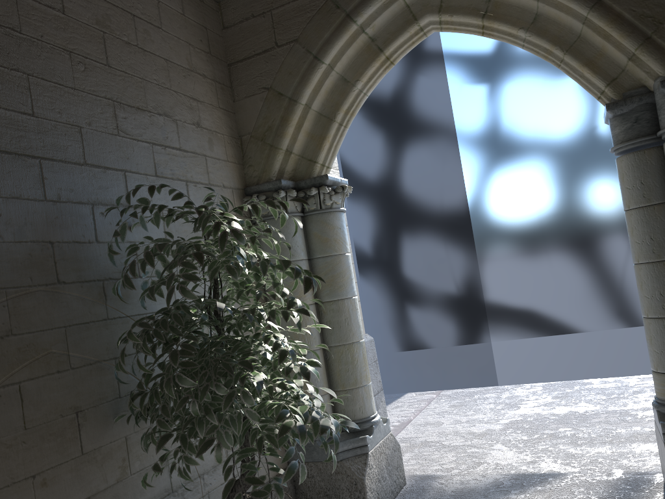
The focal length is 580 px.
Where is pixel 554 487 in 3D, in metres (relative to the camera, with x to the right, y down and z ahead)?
(1.11, 1.05, 2.87)

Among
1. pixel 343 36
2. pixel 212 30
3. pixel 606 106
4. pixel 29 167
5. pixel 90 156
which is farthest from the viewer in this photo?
pixel 212 30

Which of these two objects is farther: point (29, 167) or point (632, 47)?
point (632, 47)

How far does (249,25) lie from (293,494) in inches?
93.3

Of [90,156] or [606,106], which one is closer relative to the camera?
[90,156]

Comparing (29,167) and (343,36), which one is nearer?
(29,167)

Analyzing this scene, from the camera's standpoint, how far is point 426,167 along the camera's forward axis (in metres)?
4.47

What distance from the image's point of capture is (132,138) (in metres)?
2.24

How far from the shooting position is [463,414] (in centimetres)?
457

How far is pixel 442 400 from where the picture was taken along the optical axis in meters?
5.19

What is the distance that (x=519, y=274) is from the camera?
13.9ft

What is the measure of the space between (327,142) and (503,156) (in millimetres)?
1825

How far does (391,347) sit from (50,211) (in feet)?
10.6

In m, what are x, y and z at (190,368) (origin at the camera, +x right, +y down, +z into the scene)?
(-0.41, 0.27, 1.66)

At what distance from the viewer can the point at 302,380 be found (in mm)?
1905

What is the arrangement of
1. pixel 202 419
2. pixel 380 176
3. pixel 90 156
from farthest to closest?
pixel 380 176 → pixel 90 156 → pixel 202 419

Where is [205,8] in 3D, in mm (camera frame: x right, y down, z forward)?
(-632, -1331, 2864)

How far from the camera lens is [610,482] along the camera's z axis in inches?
111

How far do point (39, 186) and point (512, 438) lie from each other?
3.17 m

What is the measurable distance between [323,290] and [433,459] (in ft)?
4.69

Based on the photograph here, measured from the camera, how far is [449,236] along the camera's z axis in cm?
442

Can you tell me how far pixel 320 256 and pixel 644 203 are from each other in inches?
58.4

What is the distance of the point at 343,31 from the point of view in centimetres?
270
